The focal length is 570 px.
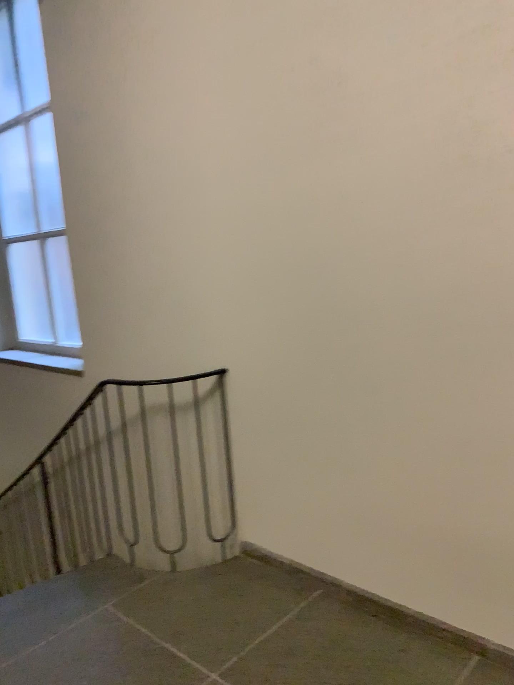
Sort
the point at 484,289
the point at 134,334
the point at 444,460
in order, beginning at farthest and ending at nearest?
the point at 134,334 → the point at 444,460 → the point at 484,289

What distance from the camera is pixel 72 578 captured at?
8.63 ft

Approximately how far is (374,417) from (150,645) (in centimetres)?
121

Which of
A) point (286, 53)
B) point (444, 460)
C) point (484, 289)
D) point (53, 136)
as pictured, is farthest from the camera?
point (53, 136)

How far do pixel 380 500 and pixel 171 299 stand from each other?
4.59 feet

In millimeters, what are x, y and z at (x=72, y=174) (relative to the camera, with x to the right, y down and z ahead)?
(-1079, -947, 3340)

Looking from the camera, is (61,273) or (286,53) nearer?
(286,53)

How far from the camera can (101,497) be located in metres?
3.58

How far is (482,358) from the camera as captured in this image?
181 centimetres

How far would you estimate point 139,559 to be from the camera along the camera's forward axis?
352cm

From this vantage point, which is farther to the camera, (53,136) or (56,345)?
(56,345)

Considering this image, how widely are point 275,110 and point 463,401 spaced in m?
1.30

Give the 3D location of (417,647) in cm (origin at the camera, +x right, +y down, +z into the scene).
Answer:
(58, 111, 202)

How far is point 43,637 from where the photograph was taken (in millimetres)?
2242

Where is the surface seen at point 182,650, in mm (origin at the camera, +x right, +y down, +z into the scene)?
(-273, 1166, 2100)

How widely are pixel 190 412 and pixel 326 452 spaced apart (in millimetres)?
902

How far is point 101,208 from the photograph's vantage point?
318cm

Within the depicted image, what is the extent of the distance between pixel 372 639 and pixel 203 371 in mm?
1346

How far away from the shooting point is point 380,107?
191 cm

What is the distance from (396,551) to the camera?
2160 mm

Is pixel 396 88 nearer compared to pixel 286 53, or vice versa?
pixel 396 88

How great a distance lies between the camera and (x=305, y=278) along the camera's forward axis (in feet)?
7.41

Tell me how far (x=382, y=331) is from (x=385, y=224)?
1.25 ft
